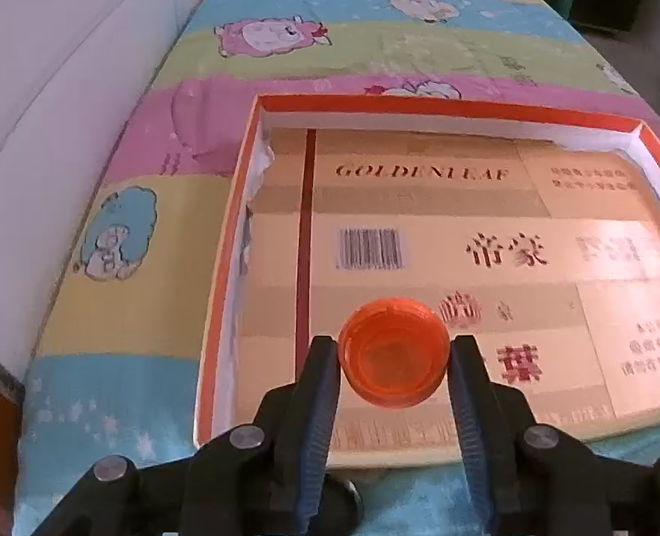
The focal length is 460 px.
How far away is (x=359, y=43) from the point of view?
41.6 cm

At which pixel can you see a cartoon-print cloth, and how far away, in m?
[387, 28], 0.443 m

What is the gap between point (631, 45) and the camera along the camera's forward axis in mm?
1734

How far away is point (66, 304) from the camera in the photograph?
228 mm

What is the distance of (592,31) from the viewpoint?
1786 millimetres

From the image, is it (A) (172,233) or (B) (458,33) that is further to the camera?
(B) (458,33)

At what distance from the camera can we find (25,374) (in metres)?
0.210

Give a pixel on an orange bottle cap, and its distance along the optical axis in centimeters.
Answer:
(393, 361), 12.4 centimeters

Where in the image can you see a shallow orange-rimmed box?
(445,103)

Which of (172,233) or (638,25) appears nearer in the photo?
(172,233)

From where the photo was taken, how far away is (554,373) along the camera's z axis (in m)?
0.203

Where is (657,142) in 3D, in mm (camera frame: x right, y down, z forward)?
(246, -92, 275)

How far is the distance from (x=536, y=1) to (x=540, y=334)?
0.585m

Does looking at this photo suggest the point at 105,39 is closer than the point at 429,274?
No

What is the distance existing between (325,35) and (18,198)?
0.338 m

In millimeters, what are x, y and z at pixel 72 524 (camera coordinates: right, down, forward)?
(-46, 45, 62)

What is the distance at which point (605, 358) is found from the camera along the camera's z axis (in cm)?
20.6

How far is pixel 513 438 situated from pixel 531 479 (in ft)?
0.034

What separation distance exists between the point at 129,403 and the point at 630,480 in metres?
0.200

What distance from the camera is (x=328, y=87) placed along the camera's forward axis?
0.359 m
